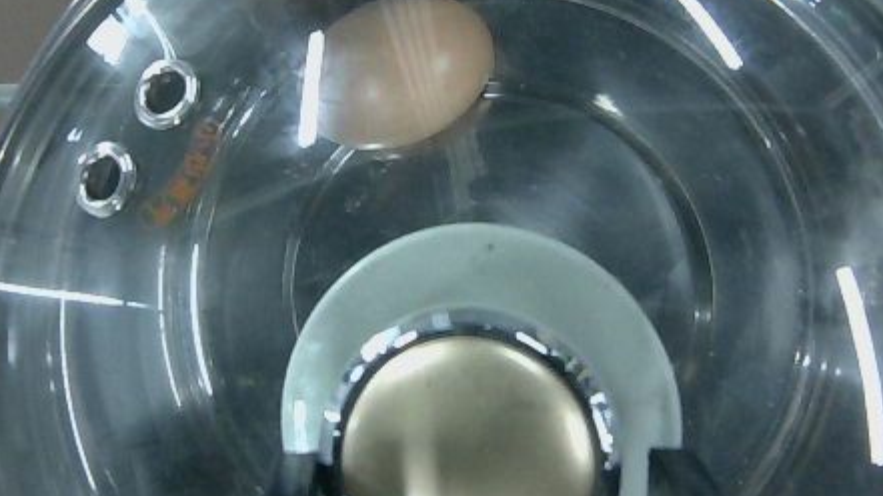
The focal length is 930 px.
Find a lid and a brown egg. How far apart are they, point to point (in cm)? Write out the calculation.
Lid: at (579, 35), depth ≈ 26.3 cm
Brown egg: at (411, 55), depth ≈ 26.5 cm
Difference in the image plane ≈ 4.8 cm
Depth difference = 26.5 - 26.3 = 0.2 cm
Distance = √(difference in the image plane² + depth difference²) = √(4.8² + 0.2²) = 4.8 cm
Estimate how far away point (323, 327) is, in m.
0.175
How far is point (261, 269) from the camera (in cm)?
29.0
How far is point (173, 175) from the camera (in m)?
0.257
